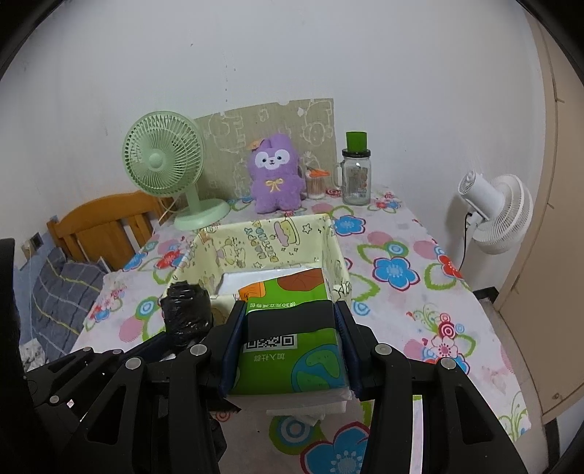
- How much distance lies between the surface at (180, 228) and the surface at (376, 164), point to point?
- roughly 0.599 m
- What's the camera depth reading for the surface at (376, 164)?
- roughly 0.621 m
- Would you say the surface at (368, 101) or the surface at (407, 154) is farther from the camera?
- the surface at (407, 154)
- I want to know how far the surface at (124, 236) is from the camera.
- roughly 0.760 m
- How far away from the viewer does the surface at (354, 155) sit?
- roughly 0.475 m
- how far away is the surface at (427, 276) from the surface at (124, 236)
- roughly 1.028 m
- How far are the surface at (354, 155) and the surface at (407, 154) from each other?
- roughly 0.260 m
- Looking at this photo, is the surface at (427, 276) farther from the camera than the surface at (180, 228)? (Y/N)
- N
